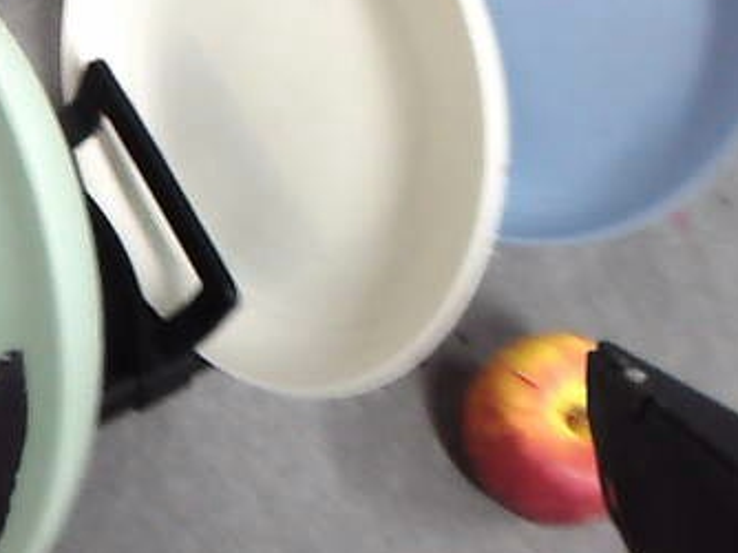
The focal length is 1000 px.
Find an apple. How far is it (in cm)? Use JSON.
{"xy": [529, 452], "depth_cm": 38.6}
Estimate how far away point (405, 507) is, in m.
0.412
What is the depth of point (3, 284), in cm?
25.0
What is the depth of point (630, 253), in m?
0.522
